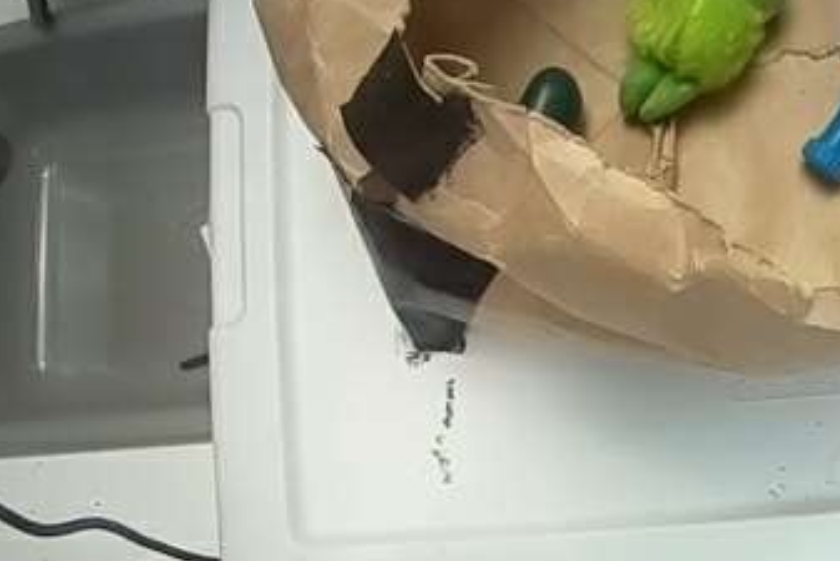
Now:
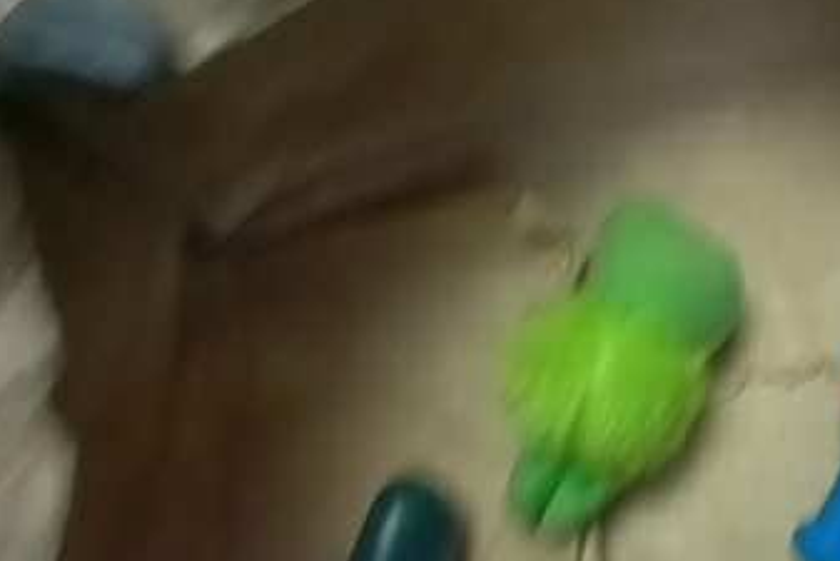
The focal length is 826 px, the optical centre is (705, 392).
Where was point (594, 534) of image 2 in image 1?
[672, 127]
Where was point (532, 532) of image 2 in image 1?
[631, 120]
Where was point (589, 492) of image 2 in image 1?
[677, 90]
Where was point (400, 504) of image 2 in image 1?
[550, 83]
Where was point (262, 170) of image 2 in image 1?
out of view
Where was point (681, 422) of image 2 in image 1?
[742, 53]
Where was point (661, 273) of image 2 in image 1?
out of view
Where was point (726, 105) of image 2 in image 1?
out of view
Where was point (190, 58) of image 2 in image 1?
out of view
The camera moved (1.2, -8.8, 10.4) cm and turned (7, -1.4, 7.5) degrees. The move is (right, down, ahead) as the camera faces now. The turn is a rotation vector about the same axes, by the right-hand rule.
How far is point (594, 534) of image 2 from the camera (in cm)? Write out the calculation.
Same point in image 1: (672, 127)
Lens distortion: small
Without the rotation = (672, 127) rotated by (-7, 1.4, -7.5) degrees = (666, 240)
Parallax in y = 240 - 534 = -294 px
Pixels from centre = 240 - 392 = -152 px
Depth = (focal length * move down - pixels from centre * move ahead) / parallax = (826 * (-8.8) - (-152) * 10.4) / (-294) = (-7268.8 - (-1580.8)) / (-294) = -5688 / (-294) = 19.3 cm
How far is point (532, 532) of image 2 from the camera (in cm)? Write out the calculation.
Same point in image 1: (631, 120)
Lens distortion: small
Without the rotation = (631, 120) rotated by (-7, 1.4, -7.5) degrees = (626, 238)
Parallax in y = 238 - 532 = -294 px
Pixels from centre = 238 - 392 = -154 px
Depth = (focal length * move down - pixels from centre * move ahead) / parallax = (826 * (-8.8) - (-154) * 10.4) / (-294) = (-7268.8 - (-1601.6)) / (-294) = -5667.2 / (-294) = 19.3 cm
